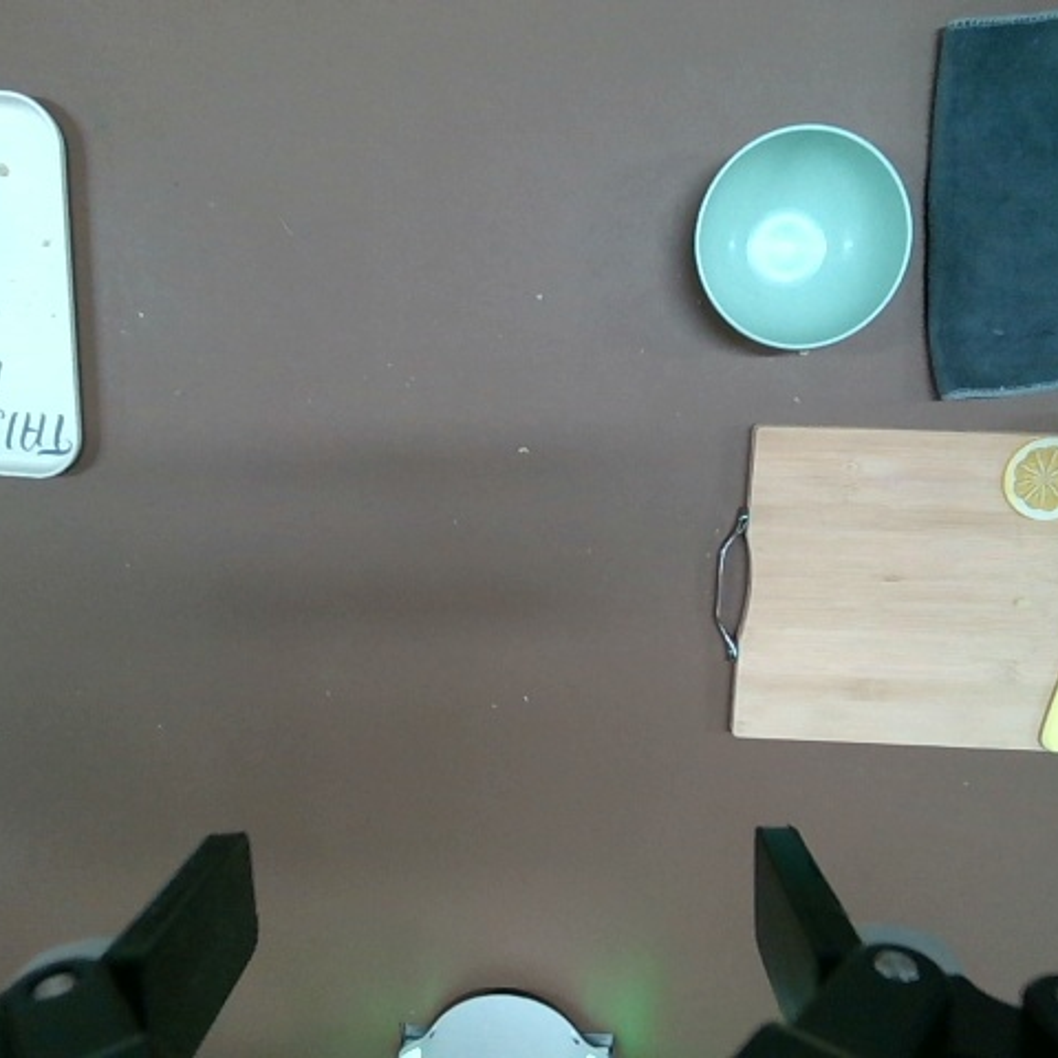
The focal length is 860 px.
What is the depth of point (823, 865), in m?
0.681
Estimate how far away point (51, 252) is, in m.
0.601
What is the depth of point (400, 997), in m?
0.732
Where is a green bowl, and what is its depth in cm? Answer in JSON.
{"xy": [805, 225], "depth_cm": 56.6}
